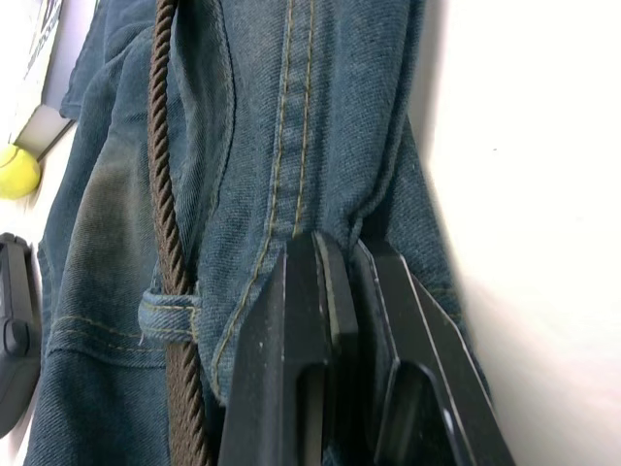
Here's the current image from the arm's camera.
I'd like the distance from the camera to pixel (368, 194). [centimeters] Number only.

9.2

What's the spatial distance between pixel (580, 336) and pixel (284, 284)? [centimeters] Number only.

5.9

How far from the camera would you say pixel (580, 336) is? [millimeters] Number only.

73

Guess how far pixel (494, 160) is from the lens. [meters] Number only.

0.089

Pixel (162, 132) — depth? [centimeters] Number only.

14.3

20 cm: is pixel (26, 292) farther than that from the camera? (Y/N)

Y

